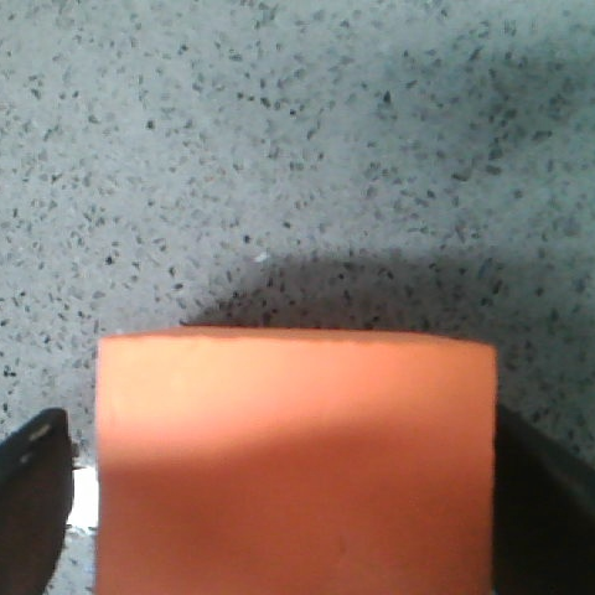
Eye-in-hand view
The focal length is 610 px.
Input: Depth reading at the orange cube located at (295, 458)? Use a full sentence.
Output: Looking through the camera, the orange cube located at (295, 458) is about 9.0 centimeters away.
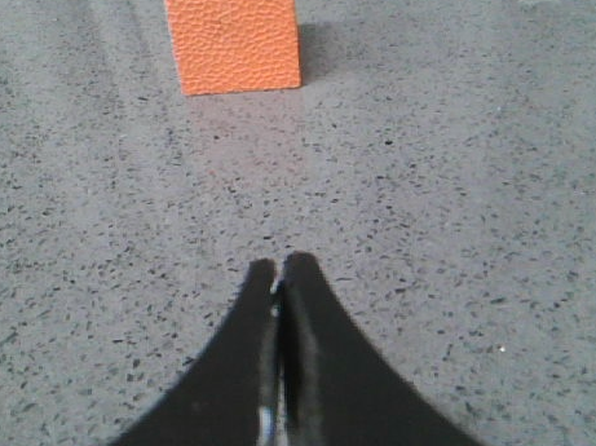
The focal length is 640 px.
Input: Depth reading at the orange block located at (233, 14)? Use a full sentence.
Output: Looking through the camera, the orange block located at (233, 14) is about 29.2 centimeters away.
